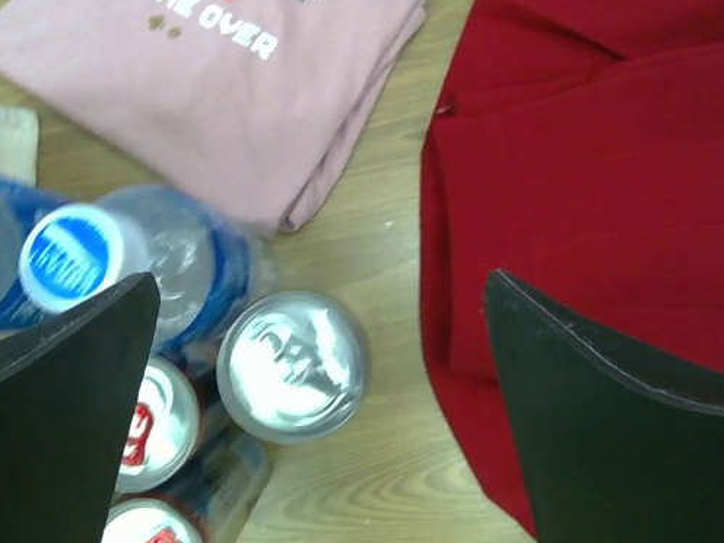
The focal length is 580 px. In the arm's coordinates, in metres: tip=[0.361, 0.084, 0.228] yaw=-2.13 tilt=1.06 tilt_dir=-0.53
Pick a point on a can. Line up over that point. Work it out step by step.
Can: pixel (294, 361)
Spot straight below the gripper: (336, 297)
Gap right in the image ≈ -0.016 m
Gap up in the image ≈ -0.023 m
Image right, in the arm's axes = (cos(yaw), sin(yaw)) = (cos(-2.13), sin(-2.13)) = (-0.531, -0.848)
Image up, in the arm's axes = (-sin(yaw), cos(yaw)) = (0.848, -0.531)
Move = gap right × image right + gap up × image up = -0.016 × (-0.531, -0.848) + (-0.023) × (0.848, -0.531) = (-0.011, 0.026) m
Target = tip + move = (0.361, 0.084) + (-0.011, 0.026) = (0.350, 0.110) m
Distance to move = √((-0.011)² + 0.026²) = 0.028 m
Lined up before moving (within 0.02 m)? 0.028 ≥ 0.02, so no
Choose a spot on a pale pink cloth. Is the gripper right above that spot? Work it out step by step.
Pale pink cloth: pixel (247, 111)
Spot straight below the gripper: (336, 297)
Gap right in the image ≈ -0.063 m
Gap up in the image ≈ 0.120 m
Image right, in the arm's axes = (cos(yaw), sin(yaw)) = (cos(-2.13), sin(-2.13)) = (-0.531, -0.848)
Image up, in the arm's axes = (-sin(yaw), cos(yaw)) = (0.848, -0.531)
Move = gap right × image right + gap up × image up = -0.063 × (-0.531, -0.848) + 0.120 × (0.848, -0.531) = (0.135, -0.010) m
Target = tip + move = (0.361, 0.084) + (0.135, -0.010) = (0.496, 0.074) m
Distance to move = √(0.135² + (-0.010)²) = 0.135 m
Lined up (within 0.02 m)? 0.135 ≥ 0.02, so no
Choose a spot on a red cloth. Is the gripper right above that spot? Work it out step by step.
Red cloth: pixel (615, 145)
Spot straight below the gripper: (336, 297)
Gap right in the image ≈ 0.155 m
Gap up in the image ≈ 0.089 m
Image right, in the arm's axes = (cos(yaw), sin(yaw)) = (cos(-2.13), sin(-2.13)) = (-0.531, -0.848)
Image up, in the arm's axes = (-sin(yaw), cos(yaw)) = (0.848, -0.531)
Move = gap right × image right + gap up × image up = 0.155 × (-0.531, -0.848) + 0.089 × (0.848, -0.531) = (-0.007, -0.179) m
Target = tip + move = (0.361, 0.084) + (-0.007, -0.179) = (0.354, -0.095) m
Distance to move = √((-0.007)² + (-0.179)²) = 0.179 m
Lined up (within 0.02 m)? 0.179 ≥ 0.02, so no
